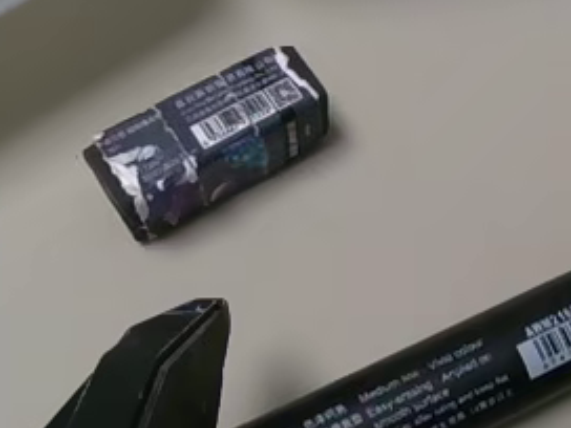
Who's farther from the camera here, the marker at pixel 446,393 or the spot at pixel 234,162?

The spot at pixel 234,162

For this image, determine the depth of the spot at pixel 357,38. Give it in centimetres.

17 cm

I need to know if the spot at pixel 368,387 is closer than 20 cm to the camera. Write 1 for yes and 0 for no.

1

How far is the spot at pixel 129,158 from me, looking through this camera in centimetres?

15 cm

